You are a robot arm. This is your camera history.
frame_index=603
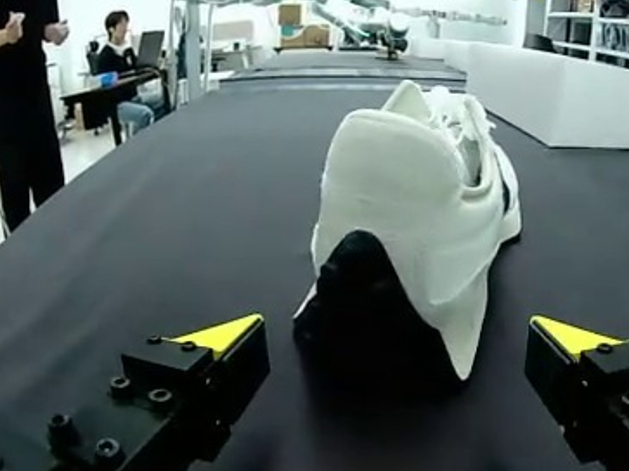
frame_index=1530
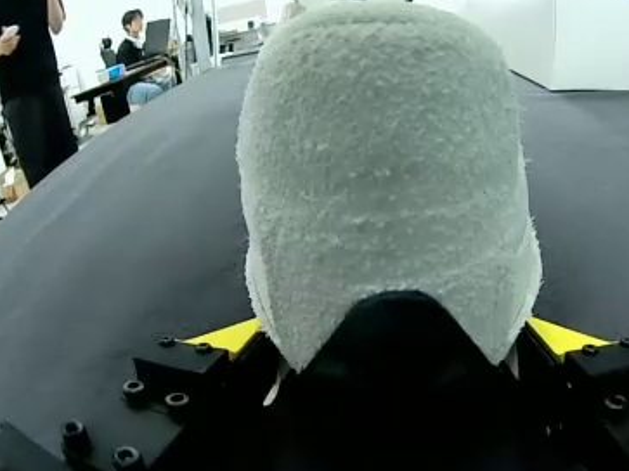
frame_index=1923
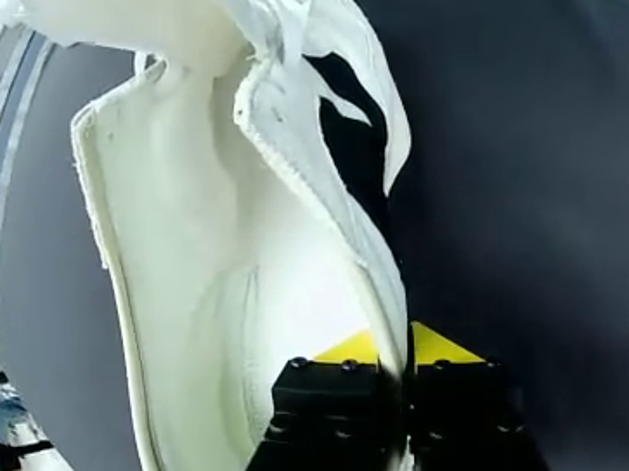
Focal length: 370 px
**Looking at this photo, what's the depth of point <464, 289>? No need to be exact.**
The distance from the camera to point <464, 289> is 20 cm.

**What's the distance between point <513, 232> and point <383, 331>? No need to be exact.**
The real-world distance between point <513, 232> and point <383, 331> is approximately 14 cm.

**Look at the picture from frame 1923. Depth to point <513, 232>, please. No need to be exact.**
The camera is separated from point <513, 232> by 19 cm.

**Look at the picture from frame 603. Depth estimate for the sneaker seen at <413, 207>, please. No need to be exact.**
The estimated depth of the sneaker seen at <413, 207> from the camera is 12 cm.

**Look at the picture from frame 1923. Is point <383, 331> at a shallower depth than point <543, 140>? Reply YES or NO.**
YES

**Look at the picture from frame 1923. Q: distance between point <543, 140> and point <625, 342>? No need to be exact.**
Point <543, 140> and point <625, 342> are 14 cm apart.

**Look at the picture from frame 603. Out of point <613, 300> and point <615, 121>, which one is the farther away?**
Looking at point <613, 300> and point <615, 121>, the one further back is point <615, 121>.

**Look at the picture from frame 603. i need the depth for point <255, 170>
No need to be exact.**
Point <255, 170> lies at roughly 40 cm from the camera.

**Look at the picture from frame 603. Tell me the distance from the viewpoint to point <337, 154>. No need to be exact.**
Point <337, 154> is at a depth of 12 cm.

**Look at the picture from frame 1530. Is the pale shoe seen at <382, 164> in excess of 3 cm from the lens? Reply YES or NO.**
YES

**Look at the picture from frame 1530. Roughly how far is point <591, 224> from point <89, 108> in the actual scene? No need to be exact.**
From point <591, 224> to point <89, 108> it is 555 cm.

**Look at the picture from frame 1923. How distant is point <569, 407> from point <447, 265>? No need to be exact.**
The Euclidean distance from point <447, 265> to point <569, 407> measures 12 cm.

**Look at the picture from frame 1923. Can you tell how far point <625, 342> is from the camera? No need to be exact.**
The camera sees point <625, 342> at a depth of 15 cm.

